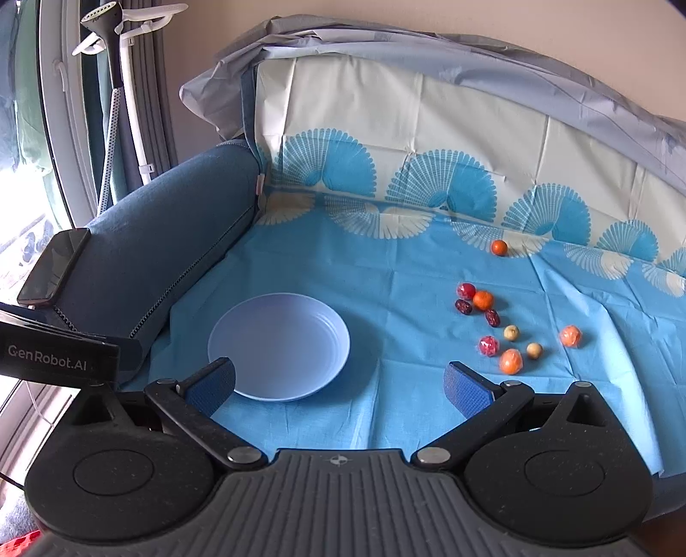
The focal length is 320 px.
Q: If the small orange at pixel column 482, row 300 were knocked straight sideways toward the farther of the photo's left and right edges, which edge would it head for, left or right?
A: left
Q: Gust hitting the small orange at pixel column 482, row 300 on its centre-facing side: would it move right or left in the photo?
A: right
